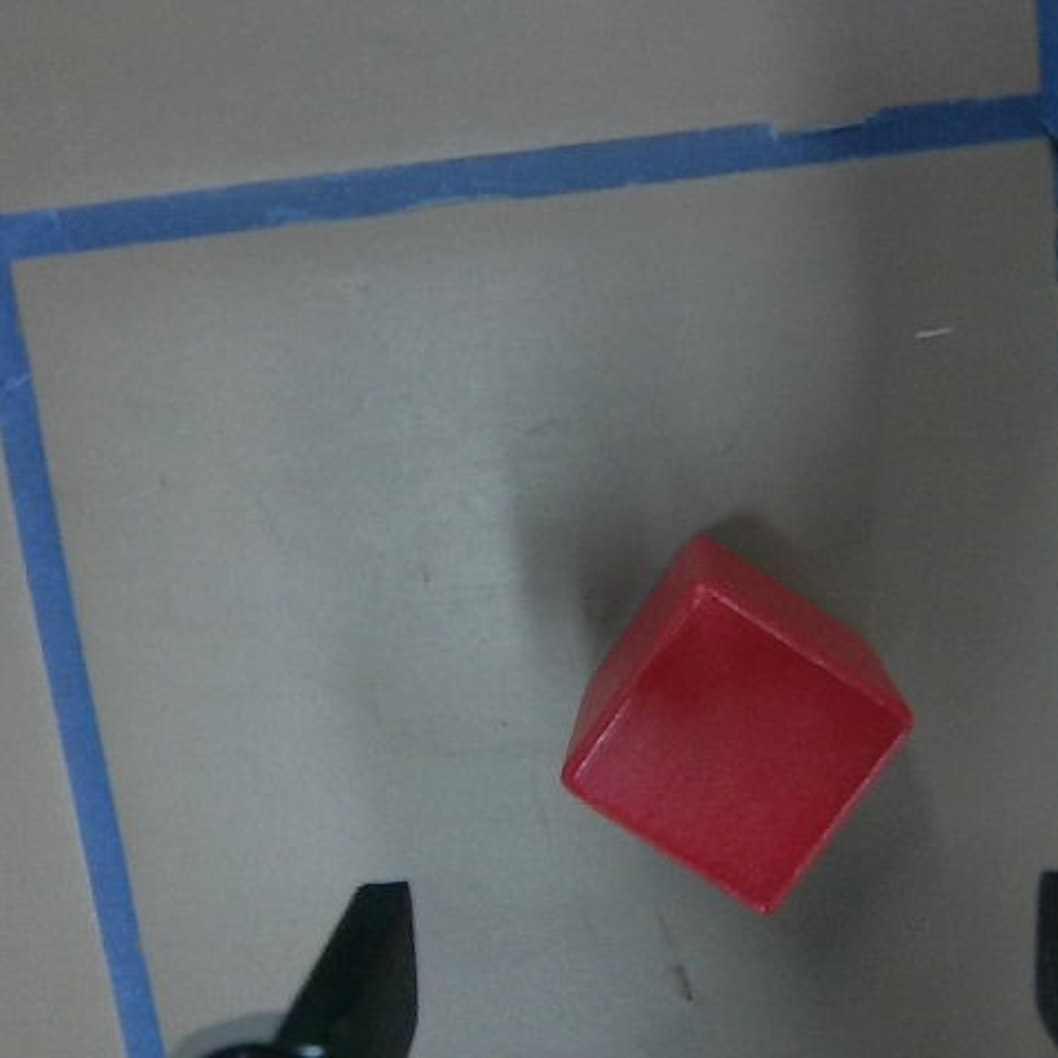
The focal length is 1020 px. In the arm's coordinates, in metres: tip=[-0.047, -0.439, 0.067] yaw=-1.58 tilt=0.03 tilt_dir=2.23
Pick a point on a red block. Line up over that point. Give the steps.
Red block: at (737, 721)
Going straight down, the gripper lands at: (710, 819)
Error right in the picture ≈ 0.005 m
Error up in the picture ≈ 0.019 m
Picture right, in the arm's axes = (cos(yaw), sin(yaw)) = (cos(-1.58), sin(-1.58)) = (-0.009, -1.000)
Picture up, in the arm's axes = (-sin(yaw), cos(yaw)) = (1.000, -0.009)
Move = error right × picture right + error up × picture up = 0.005 × (-0.009, -1.000) + 0.019 × (1.000, -0.009) = (0.019, -0.005) m
New position = tip + move = (-0.047, -0.439) + (0.019, -0.005) = (-0.028, -0.444) m
Length of the move = √(0.019² + (-0.005)²) = 0.01965 m
Lined up already (within 0.02 m)? 0.01965 < 0.02, so yes
